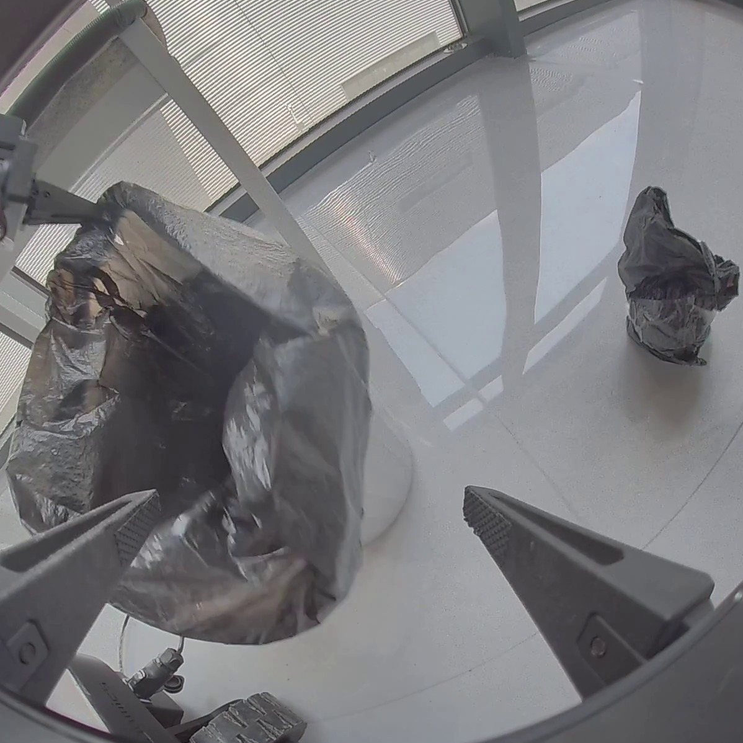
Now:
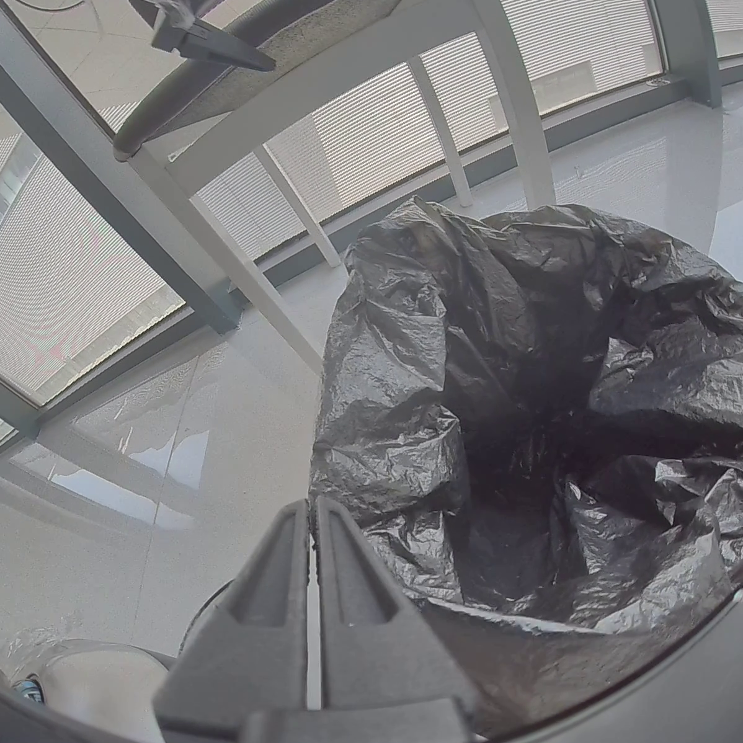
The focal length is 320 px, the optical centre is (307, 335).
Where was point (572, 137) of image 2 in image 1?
[371, 122]
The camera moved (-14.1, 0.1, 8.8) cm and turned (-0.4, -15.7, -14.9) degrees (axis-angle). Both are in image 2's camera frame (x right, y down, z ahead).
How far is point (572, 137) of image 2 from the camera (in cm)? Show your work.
Same point in image 1: (371, 122)
Lens distortion: too large to triangulate
Depth by eye ≈ 54.5 cm
